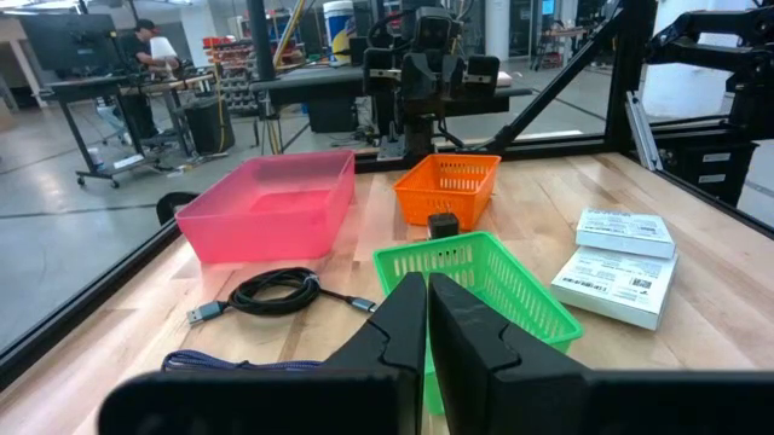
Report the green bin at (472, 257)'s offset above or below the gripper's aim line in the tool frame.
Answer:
It's 101mm down in the gripper's frame.
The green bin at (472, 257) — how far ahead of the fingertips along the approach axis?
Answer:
Roughly 235mm ahead of the tips.
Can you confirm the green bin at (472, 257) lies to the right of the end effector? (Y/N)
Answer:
Y
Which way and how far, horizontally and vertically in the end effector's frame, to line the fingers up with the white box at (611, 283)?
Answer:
Shift 166mm right and 98mm down.
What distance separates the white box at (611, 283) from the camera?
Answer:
It's roughly 311mm from the lens.
